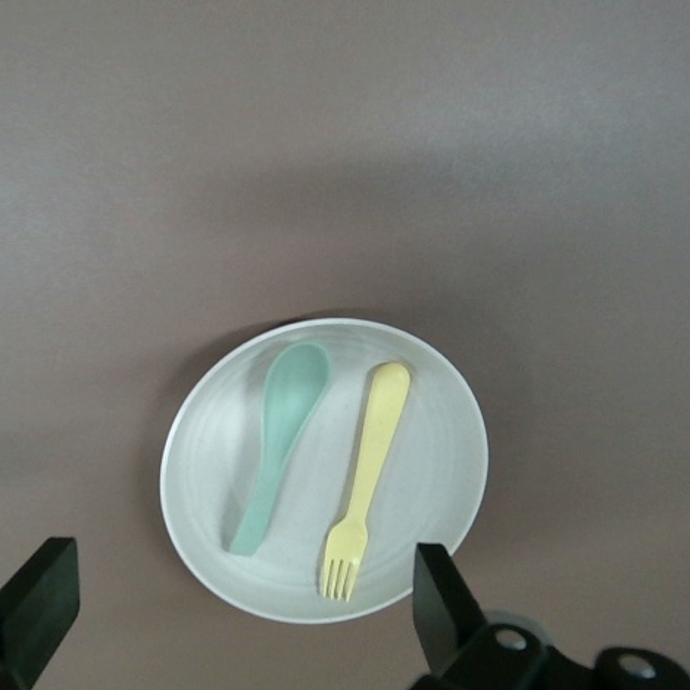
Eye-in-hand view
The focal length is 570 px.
Edge to edge, the pale round plate spans 19.8 cm.
A straight line from the fork at (347, 537) to the pale round plate at (433, 478) would be 6.8 cm long.
Seen from the camera, the fork lies at a depth of 37.1 cm.
